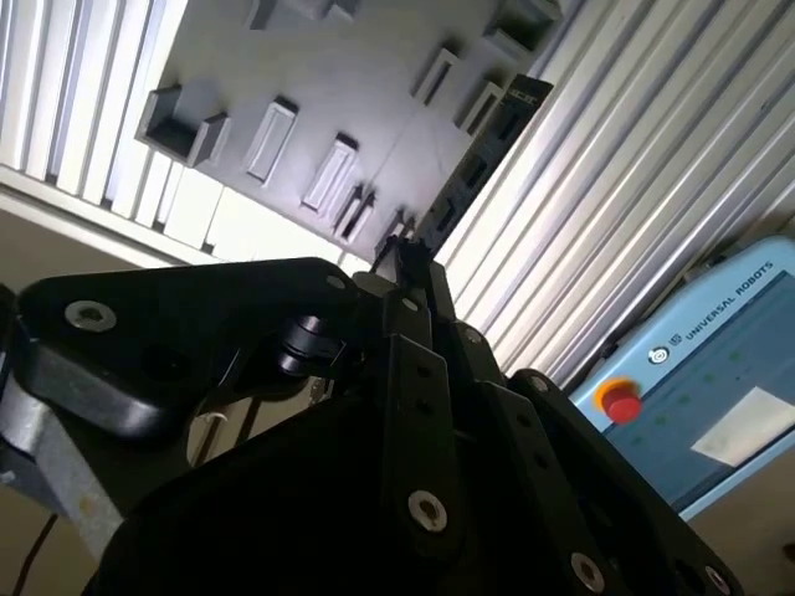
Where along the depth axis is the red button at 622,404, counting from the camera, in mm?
394
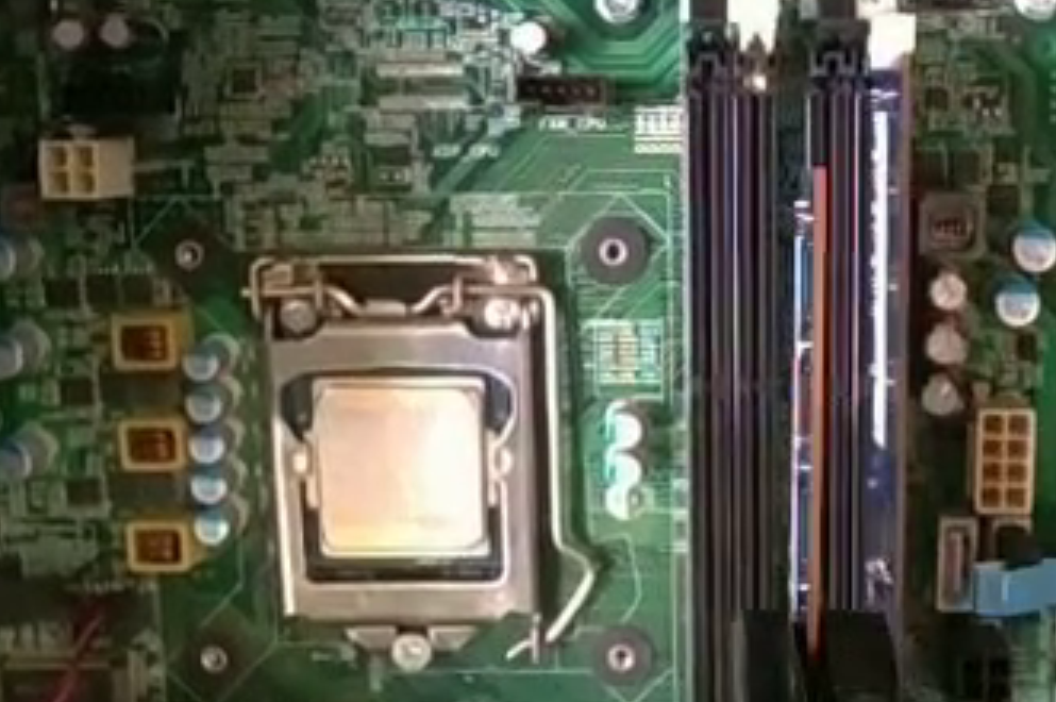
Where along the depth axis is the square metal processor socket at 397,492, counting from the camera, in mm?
223
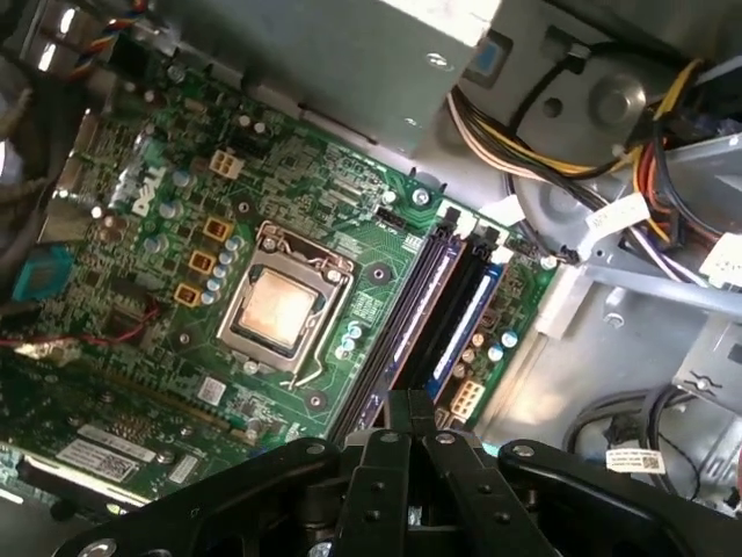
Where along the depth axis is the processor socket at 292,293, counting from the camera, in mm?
228
